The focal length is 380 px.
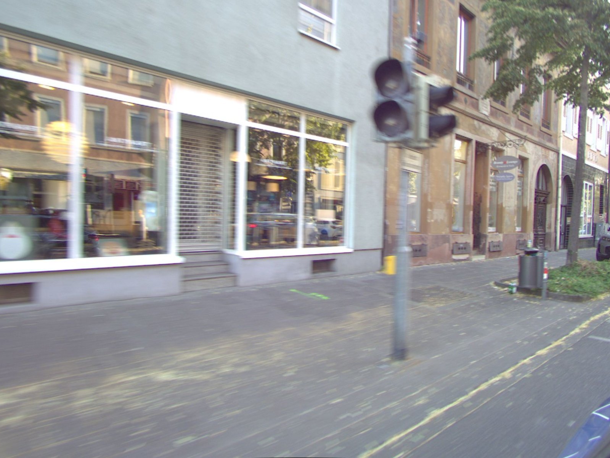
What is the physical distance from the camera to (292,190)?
11.0m

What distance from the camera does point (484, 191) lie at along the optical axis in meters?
13.1

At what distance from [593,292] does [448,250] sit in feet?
13.7

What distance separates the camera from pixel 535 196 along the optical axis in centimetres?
1568

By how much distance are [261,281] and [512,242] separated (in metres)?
11.4

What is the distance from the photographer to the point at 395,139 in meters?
3.83

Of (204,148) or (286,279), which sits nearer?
(204,148)

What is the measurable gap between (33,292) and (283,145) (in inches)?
309

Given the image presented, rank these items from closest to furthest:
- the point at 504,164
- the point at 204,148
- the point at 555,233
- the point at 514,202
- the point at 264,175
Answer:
1. the point at 204,148
2. the point at 264,175
3. the point at 504,164
4. the point at 514,202
5. the point at 555,233

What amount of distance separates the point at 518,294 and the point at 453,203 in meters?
4.51

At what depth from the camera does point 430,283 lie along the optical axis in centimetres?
781

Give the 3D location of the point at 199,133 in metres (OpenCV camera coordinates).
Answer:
(-1.89, -1.64, 6.73)

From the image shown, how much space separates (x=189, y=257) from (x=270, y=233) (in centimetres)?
321

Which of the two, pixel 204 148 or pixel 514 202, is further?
pixel 514 202

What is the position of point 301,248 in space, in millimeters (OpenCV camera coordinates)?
(-67, 383, 7638)

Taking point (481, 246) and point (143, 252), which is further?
point (481, 246)

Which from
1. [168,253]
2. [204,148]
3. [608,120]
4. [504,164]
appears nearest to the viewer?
[168,253]

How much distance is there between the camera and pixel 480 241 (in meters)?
13.2

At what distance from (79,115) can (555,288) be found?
8.61 meters

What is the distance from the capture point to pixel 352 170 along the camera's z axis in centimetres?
841

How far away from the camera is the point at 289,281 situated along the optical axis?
713 centimetres

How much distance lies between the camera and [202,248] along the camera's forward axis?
6.84 m

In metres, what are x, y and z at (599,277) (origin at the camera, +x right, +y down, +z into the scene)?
(6.40, 1.01, 8.31)
